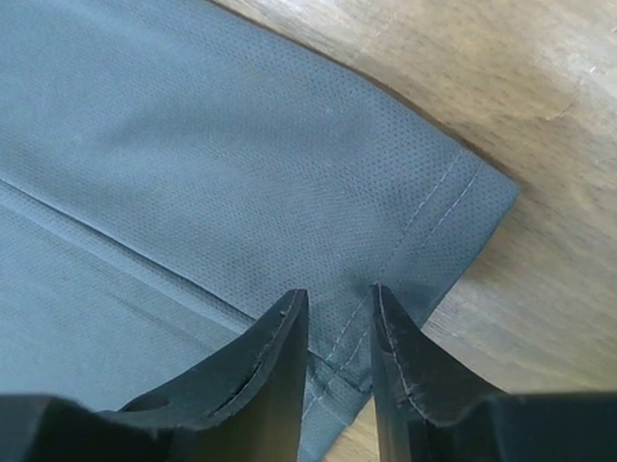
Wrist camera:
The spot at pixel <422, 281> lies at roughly 16.3 centimeters from the camera.
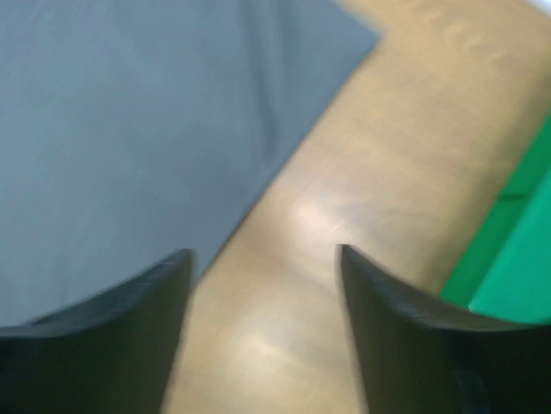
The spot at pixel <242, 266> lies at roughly 29.2 centimeters from the camera.
